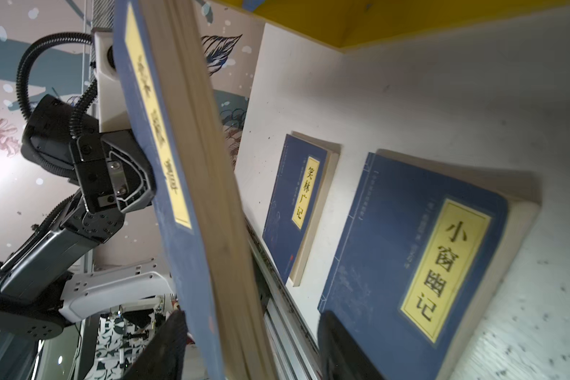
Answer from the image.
For the navy book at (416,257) to be deleted by the crop, which half of the frame should be trimmed off, left or right?
Right.

For the navy book to come early in a sideways sweep across the picture, which side should the sweep start on, left or right?
Right.

